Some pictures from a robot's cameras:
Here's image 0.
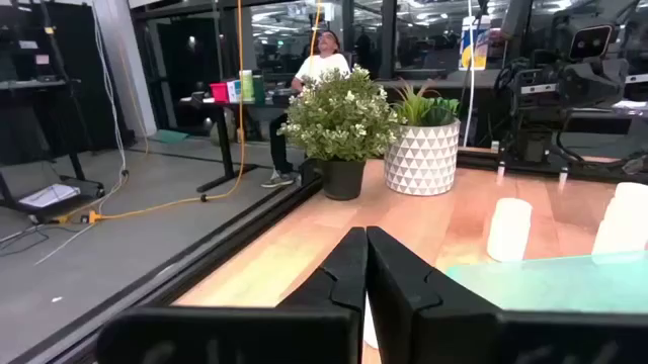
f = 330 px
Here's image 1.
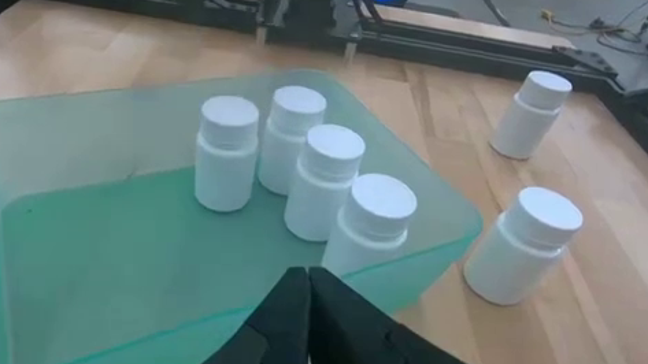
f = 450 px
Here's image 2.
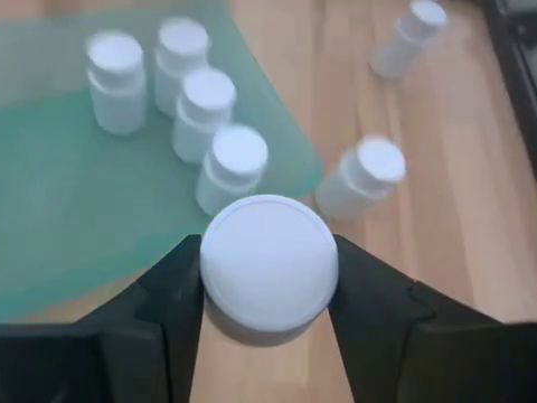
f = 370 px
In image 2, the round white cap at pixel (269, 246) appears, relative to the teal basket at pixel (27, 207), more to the right.
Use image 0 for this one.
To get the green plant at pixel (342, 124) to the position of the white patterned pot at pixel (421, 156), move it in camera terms 13.5 cm to the right, 3.9 cm down and 6.8 cm forward.
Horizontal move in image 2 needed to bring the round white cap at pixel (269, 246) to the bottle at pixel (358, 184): right.
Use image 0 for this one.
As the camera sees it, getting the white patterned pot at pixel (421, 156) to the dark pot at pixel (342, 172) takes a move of 13.2 cm to the left, 2.7 cm down and 0.8 cm back.
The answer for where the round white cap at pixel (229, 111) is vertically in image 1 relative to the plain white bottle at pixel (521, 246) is up.
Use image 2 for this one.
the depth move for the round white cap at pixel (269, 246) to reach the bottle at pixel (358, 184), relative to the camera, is farther
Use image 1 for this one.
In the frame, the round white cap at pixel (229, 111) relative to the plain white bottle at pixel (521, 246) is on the left.
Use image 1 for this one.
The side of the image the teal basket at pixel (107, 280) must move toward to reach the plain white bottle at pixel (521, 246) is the right.
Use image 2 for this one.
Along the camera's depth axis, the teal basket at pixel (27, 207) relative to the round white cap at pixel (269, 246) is farther.
